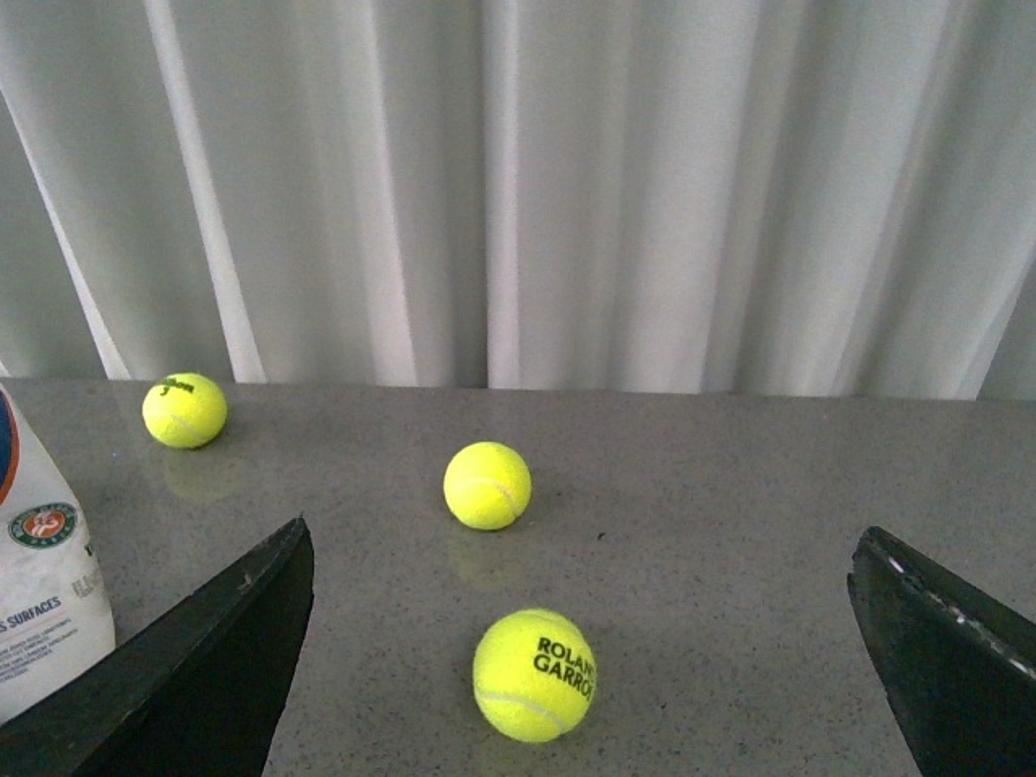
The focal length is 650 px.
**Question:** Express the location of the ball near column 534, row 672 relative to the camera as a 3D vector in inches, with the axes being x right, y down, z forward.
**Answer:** (0.3, 5.6, 13.0)

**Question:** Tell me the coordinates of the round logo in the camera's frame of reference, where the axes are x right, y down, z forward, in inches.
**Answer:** (-9.5, 2.6, 12.7)

